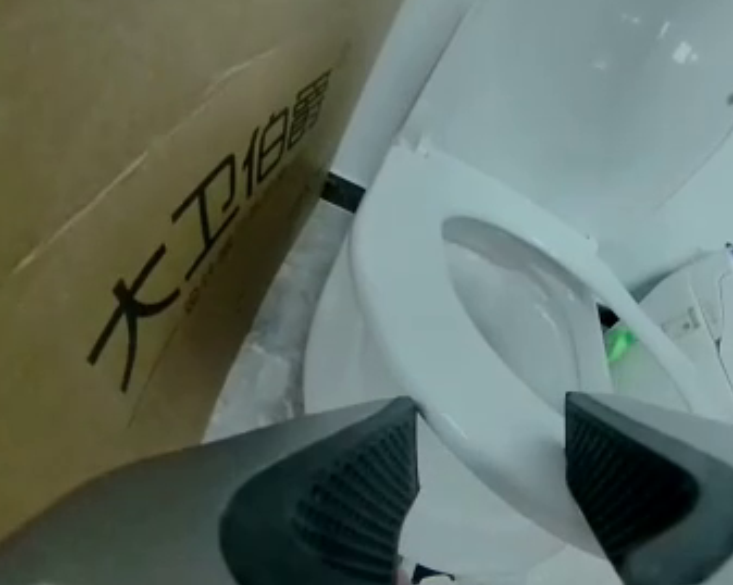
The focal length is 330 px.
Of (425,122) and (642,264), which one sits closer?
(425,122)

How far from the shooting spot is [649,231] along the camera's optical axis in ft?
1.990

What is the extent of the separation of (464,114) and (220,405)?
574mm

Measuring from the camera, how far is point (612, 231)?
1.240 feet

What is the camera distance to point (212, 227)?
26.4 centimetres

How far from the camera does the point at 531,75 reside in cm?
26.4

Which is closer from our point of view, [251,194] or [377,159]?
[251,194]

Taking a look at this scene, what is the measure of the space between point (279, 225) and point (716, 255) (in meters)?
1.003

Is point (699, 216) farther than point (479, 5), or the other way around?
point (699, 216)

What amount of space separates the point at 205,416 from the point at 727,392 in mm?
972

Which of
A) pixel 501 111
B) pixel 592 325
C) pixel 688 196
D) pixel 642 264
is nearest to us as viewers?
pixel 501 111

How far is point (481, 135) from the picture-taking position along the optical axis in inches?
13.27

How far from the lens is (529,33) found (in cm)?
23.4

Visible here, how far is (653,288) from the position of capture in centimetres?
75.0

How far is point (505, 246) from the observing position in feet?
1.343

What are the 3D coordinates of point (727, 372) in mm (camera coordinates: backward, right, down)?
(-420, 727, 218)

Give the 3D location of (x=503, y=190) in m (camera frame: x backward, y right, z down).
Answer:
(-0.377, 0.168, -0.130)

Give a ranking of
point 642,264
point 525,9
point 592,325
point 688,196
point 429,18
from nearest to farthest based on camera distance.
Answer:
point 525,9, point 592,325, point 429,18, point 688,196, point 642,264

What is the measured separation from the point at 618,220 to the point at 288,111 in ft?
1.446

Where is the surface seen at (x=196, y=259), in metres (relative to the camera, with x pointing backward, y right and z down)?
(-0.263, -0.132, -0.022)

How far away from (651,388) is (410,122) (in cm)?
83.2

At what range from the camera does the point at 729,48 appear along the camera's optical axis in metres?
0.144

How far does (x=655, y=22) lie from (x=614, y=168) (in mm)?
185
